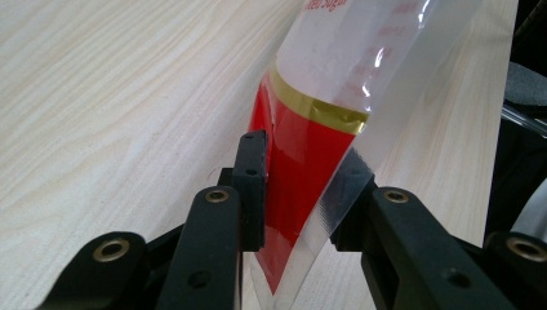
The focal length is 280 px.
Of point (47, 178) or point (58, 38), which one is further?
point (58, 38)

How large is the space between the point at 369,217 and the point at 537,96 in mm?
1673

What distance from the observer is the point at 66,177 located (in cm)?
16.4

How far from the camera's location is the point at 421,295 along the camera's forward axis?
0.05 m

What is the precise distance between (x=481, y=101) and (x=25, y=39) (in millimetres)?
375

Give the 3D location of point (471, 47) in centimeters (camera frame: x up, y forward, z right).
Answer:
(11.2, 28.8, 20.5)

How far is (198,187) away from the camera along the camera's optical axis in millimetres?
174

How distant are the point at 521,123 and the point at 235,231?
152.1 centimetres

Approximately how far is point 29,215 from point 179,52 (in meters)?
0.15

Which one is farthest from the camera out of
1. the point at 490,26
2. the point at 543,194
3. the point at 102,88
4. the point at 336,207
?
the point at 490,26

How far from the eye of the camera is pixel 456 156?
219 mm

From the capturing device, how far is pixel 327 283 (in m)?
0.16

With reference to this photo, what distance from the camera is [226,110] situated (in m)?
0.20

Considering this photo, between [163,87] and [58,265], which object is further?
[163,87]

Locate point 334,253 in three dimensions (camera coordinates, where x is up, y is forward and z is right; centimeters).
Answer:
(-6.0, 17.0, 3.7)

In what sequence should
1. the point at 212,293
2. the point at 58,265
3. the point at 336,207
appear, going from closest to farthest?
the point at 212,293 < the point at 336,207 < the point at 58,265

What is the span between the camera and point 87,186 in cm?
16.3

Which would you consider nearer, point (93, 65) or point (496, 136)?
point (93, 65)

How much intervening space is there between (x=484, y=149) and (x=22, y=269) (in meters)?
0.32

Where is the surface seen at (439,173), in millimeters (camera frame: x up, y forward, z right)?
(-14, 209, 125)

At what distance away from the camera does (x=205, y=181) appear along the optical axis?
0.580 feet

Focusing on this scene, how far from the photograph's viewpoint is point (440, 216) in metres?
0.19

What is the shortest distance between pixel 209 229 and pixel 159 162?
0.13 m
